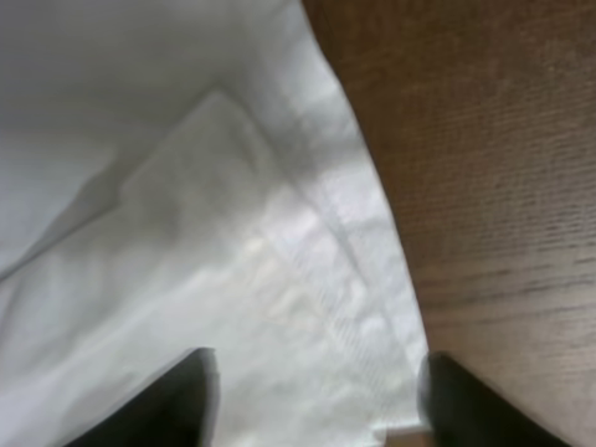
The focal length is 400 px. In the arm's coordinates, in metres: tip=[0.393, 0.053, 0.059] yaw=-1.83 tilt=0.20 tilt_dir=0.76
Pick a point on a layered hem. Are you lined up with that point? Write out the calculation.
Layered hem: pixel (298, 250)
Going straight down, the gripper lands at: (347, 256)
Gap right in the picture ≈ -0.020 m
Gap up in the picture ≈ 0.001 m
Picture right, in the arm's axes = (cos(yaw), sin(yaw)) = (cos(-1.83), sin(-1.83)) = (-0.256, -0.967)
Picture up, in the arm's axes = (-sin(yaw), cos(yaw)) = (0.967, -0.256)
Move = gap right * picture right + gap up * picture up = -0.020 * (-0.256, -0.967) + 0.001 * (0.967, -0.256) = (0.006, 0.019) m
New position = tip + move = (0.393, 0.053) + (0.006, 0.019) = (0.399, 0.072) m
Length of the move = sqrt(0.006^2 + 0.019^2) = 0.01992 m
Lined up (within 0.02 m)? 0.01992 < 0.02, so yes
